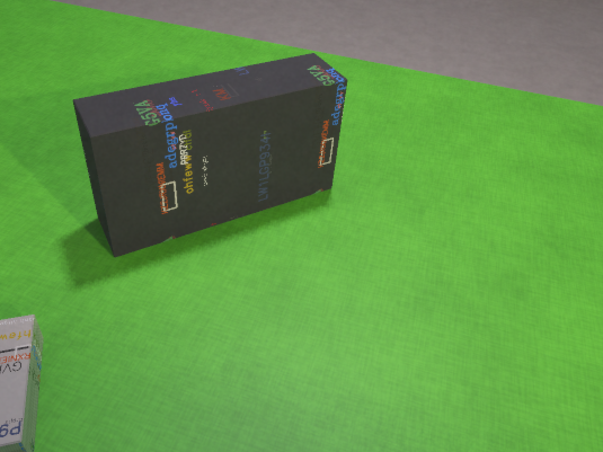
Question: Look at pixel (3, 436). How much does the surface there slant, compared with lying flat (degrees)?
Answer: 0

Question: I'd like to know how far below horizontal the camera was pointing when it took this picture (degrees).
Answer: 43

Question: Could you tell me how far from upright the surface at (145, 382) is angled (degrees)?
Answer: 90

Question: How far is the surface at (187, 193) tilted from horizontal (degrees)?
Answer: 90

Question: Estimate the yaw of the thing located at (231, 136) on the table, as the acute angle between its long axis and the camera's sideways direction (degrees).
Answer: 30

